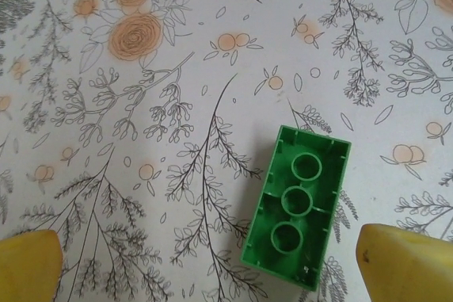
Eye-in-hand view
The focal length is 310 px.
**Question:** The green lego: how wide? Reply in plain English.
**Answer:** From the image, the width of the green lego is estimated at 1.2 in.

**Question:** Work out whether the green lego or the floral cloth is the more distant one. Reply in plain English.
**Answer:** Of the two, the green lego and the floral cloth, the farther is the floral cloth.

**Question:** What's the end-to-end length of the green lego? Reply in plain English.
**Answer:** The physical length of the green lego comes to roughly 2.5 in.

